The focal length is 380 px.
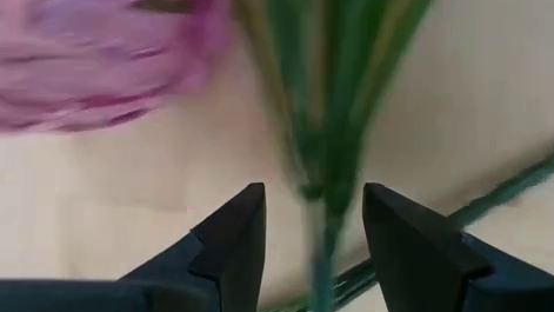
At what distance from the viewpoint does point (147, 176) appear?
0.13 meters

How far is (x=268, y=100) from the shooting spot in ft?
0.38

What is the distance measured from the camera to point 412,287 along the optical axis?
8.1 cm

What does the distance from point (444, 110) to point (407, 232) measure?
0.145 ft

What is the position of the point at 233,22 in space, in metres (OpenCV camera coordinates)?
(-0.013, -0.039, 0.111)

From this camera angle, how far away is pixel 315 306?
13.4cm

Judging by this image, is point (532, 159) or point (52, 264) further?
point (52, 264)

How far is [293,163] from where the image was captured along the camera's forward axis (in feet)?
0.40

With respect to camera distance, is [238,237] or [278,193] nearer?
[238,237]

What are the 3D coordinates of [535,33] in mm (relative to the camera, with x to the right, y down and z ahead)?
(68, -32, 97)

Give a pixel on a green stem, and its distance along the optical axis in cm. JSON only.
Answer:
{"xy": [319, 218], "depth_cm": 12.5}

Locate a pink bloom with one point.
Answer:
(58,30)

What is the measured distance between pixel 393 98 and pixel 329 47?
0.02 m

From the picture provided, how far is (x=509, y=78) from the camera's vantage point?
0.333ft

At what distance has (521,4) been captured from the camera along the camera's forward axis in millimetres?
96

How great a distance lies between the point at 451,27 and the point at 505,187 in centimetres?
5.0

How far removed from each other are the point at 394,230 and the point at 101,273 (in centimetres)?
11.5

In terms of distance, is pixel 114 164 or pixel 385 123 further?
pixel 114 164

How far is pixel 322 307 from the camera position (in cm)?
13.4
